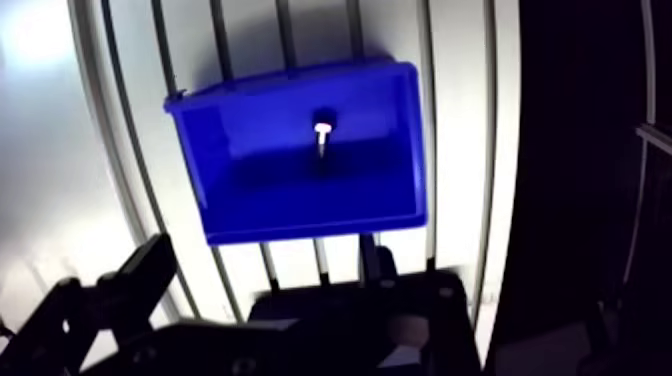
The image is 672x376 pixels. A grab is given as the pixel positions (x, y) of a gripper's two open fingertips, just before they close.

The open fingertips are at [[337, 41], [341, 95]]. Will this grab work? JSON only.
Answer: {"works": true}

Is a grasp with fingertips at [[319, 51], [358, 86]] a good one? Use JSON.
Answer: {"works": false, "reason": "off_balance"}

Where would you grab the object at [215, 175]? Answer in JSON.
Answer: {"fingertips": [[267, 43], [323, 109]]}

